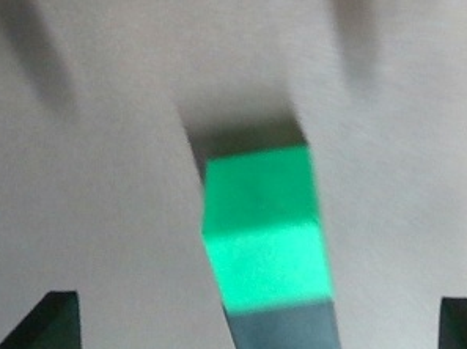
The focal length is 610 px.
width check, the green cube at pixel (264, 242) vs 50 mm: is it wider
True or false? false
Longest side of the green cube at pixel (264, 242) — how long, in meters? 0.045 m
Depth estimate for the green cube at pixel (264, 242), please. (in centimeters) 15.6 cm
